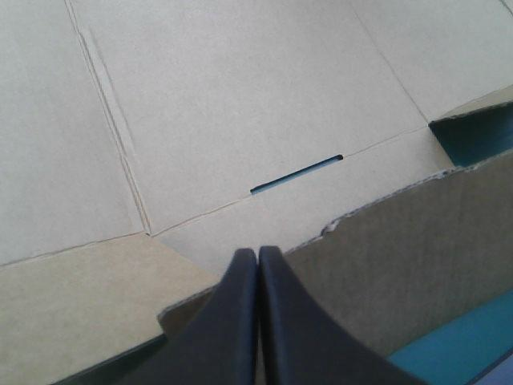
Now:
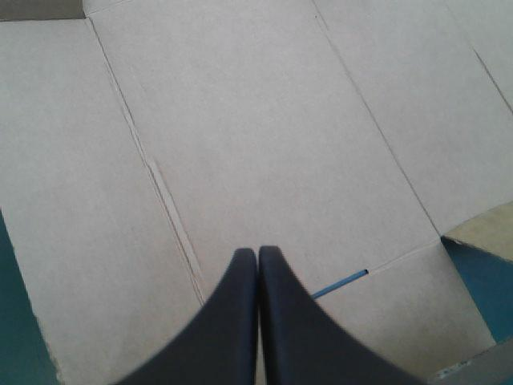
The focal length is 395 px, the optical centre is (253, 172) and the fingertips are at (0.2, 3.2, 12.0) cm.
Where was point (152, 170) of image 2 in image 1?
[85, 38]
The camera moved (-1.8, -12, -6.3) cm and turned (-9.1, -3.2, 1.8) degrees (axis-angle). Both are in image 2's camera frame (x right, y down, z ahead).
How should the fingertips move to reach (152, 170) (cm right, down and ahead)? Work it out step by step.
Same point in image 1: (85, 38)
Lens distortion: small
Corrected for the turn = (85, 38) rotated by (9.1, 3.2, -1.8) degrees = (95, -27)
Shift in y = -27 - 170 = -197 px
Pixels from centre = -27 - 172 = -199 px
Depth = (focal length · move down - pixels from centre · move ahead) / shift = (395 · (-12) - (-199) · (-6.3)) / (-197) = (-4740 - 1253.7) / (-197) = -5993.7 / (-197) = 30.4 cm
Right of the camera = (x - centre x) · depth / focal length = (152 - 253) · 30.4 / 395 = -7.8 cm
Down from the camera = (y - centre y) · depth / focal length = (170 - 172) · 30.4 / 395 = -0.2 cm
From the fingertips = (right, down, depth) - fingertips = (-7.8, -0.2, 30.4) - (0.2, 3.2, 12.0) = (-8.0, -3.4, 18.4) cm
Between the fingers? no
